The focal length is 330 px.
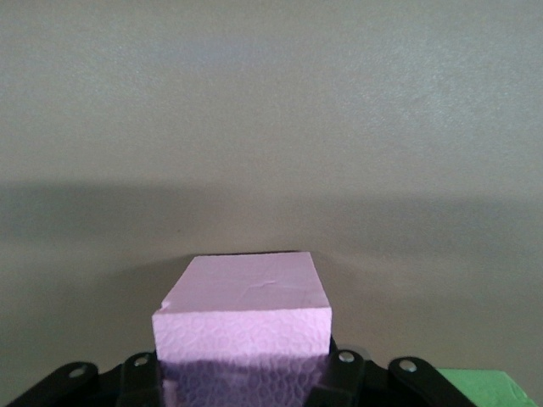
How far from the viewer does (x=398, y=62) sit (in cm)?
16.6

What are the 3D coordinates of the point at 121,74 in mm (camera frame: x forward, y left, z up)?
(167, 78, 67)

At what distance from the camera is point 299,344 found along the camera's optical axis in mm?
113

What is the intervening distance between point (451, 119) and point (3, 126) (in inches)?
9.28

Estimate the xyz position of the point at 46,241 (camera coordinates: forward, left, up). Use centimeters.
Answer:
(18.3, 12.8, -2.0)

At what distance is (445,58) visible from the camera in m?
0.166

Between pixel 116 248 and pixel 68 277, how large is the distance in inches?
1.36

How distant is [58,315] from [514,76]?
0.283 meters

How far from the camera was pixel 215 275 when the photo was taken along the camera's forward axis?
145mm

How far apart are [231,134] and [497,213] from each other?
15.2cm

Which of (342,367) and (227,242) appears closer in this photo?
(342,367)

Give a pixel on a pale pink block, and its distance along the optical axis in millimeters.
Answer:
(244, 305), 114 millimeters

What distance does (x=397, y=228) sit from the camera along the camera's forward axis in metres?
0.181

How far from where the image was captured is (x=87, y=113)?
170 mm

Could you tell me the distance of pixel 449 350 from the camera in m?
0.194

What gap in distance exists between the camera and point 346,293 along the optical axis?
18.8cm

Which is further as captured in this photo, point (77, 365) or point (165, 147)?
point (165, 147)
